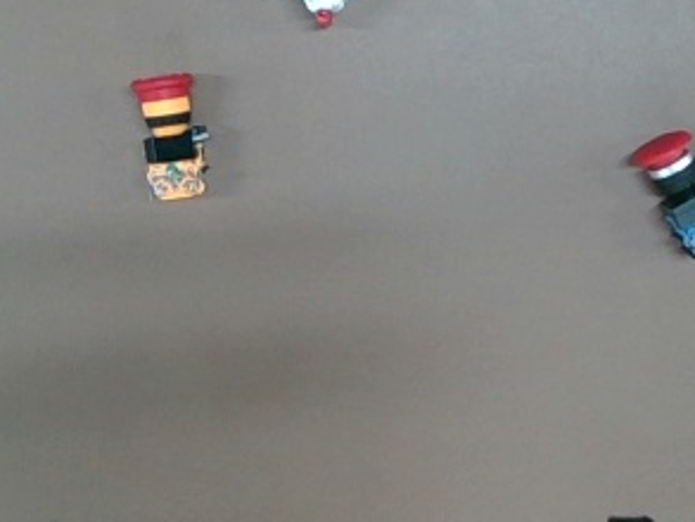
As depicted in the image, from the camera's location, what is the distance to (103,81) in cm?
59.1

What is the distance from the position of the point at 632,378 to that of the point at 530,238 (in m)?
0.12

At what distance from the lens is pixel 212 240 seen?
0.61 metres

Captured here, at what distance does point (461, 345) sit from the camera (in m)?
0.61

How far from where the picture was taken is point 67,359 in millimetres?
628

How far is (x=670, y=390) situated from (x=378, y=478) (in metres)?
0.20

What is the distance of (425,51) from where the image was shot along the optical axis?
57.5cm

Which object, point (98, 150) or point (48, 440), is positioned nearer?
point (98, 150)

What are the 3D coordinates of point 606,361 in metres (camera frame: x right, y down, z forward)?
(0.172, 0.067, 0.606)

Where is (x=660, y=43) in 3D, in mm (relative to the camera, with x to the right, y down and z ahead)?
(199, -138, 565)

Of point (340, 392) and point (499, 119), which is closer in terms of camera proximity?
point (499, 119)

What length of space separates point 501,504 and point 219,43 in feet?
1.18

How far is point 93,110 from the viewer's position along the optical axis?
1.954 feet

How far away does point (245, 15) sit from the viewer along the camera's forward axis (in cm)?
57.8

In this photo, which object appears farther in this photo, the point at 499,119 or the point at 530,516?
the point at 530,516

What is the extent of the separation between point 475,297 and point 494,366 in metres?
0.05

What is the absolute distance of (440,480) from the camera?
62.9 cm

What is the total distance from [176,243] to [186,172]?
0.183ft

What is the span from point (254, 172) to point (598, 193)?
22.3 centimetres

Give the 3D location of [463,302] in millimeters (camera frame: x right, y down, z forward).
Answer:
(77, 27, 604)

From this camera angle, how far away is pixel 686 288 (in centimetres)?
59.4
